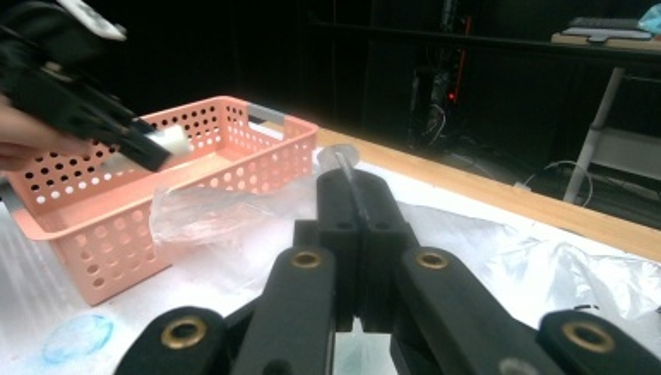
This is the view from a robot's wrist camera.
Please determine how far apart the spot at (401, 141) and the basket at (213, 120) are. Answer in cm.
126.6 cm
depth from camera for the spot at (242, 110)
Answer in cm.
52.3 cm
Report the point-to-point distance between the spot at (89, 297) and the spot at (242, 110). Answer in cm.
31.0 cm
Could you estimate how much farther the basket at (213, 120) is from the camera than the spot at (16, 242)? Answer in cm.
16.9 cm
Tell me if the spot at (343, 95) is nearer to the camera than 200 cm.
Yes
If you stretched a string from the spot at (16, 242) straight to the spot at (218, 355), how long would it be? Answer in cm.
45.7 cm
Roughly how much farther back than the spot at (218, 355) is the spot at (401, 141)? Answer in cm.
165.4 cm
